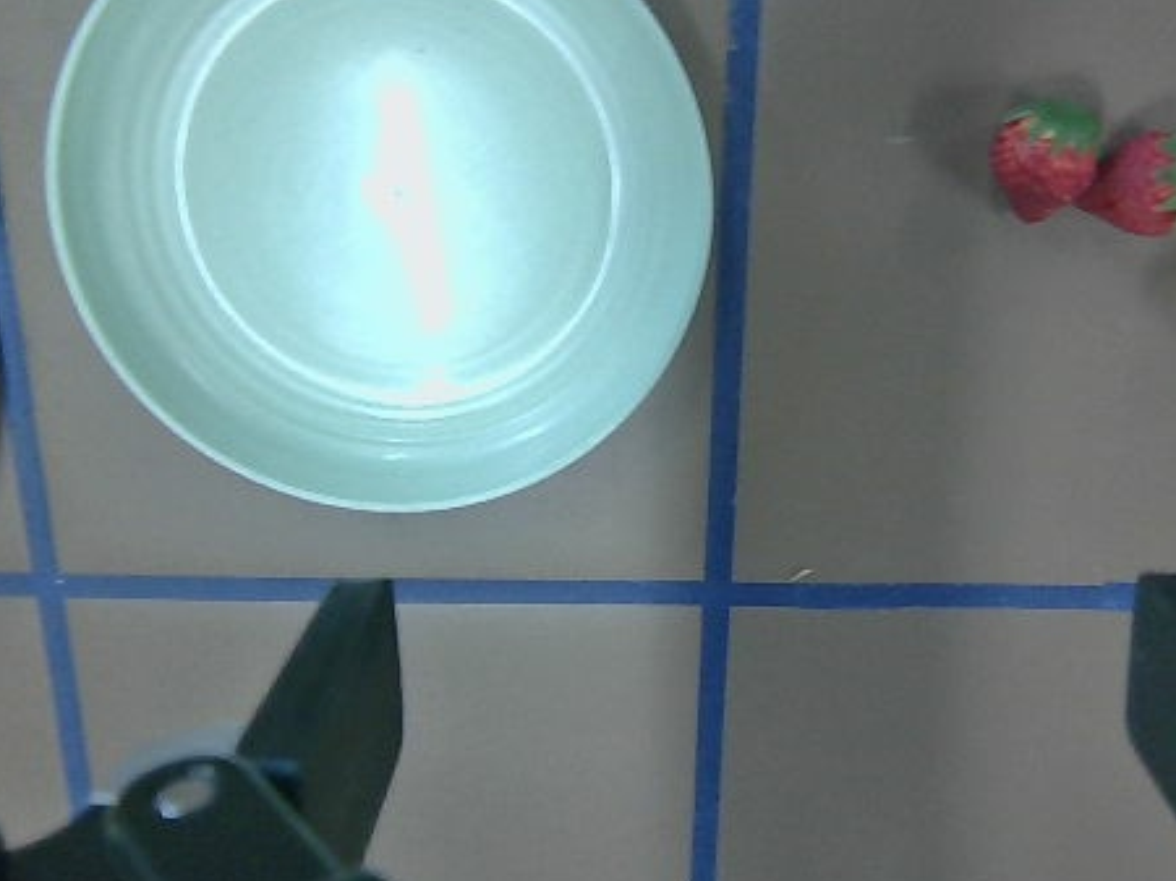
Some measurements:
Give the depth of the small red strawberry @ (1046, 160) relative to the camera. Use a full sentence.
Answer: The small red strawberry @ (1046, 160) lies at roughly 0.355 metres from the camera.
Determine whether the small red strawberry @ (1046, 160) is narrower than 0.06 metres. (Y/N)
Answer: Y
